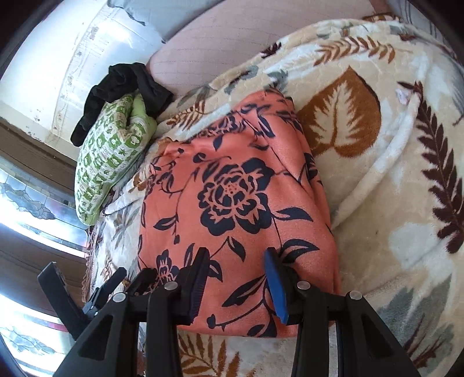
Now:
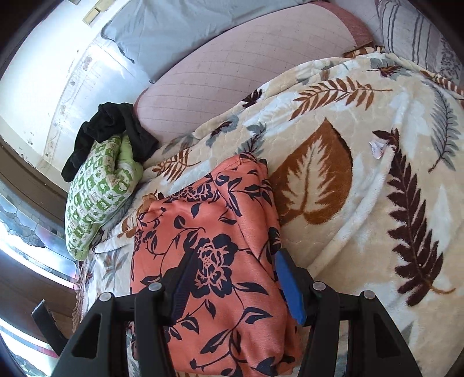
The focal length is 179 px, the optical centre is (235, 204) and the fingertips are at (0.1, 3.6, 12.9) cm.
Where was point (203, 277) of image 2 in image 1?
[221, 207]
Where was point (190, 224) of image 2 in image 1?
[212, 156]
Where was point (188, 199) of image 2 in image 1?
[208, 136]
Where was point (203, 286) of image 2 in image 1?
[223, 219]
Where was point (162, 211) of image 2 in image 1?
[179, 152]
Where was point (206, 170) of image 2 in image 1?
[226, 111]
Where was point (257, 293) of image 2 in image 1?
[300, 221]
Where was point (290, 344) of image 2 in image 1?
[335, 291]
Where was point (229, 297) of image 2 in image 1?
[265, 232]
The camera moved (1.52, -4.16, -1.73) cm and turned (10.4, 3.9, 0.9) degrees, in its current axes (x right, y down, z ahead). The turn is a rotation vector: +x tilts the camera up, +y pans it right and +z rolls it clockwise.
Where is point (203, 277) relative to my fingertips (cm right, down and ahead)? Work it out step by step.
In image 1: (221, 207)
Lens distortion: too large to triangulate
Depth by eye ≈ 16.7 cm
Right of the camera ≈ -3.2 cm
Down from the camera ≈ 7.3 cm
From the fingertips = (right, down, depth) - fingertips = (-3.2, 7.3, 16.7) - (0.1, 3.6, 12.9) = (-3.3, 3.7, 3.8) cm
Between the fingers? no
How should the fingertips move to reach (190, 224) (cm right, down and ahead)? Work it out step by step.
In image 1: (212, 156)
Lens distortion: small
Corrected for the turn = (212, 156) rotated by (-10.4, -3.9, -0.9) degrees = (200, 190)
Parallax in y = 190 - 224 = -34 px
Pixels from centre = 190 - 204 = -14 px
Depth = (focal length * move down - pixels from centre * move ahead) / parallax = (179 * (-4.16) - (-14) * (-1.73)) / (-34) = (-744.64 - 24.22) / (-34) = -768.86 / (-34) = 22.6 cm
Right of the camera = (x - centre x) * depth / focal length = (190 - 235) * 22.6 / 179 = -5.7 cm
Down from the camera = (y - centre y) * depth / focal length = (224 - 204) * 22.6 / 179 = 2.5 cm
From the fingertips = (right, down, depth) - fingertips = (-5.7, 2.5, 22.6) - (0.1, 3.6, 12.9) = (-5.8, -1.1, 9.7) cm
Between the fingers? no
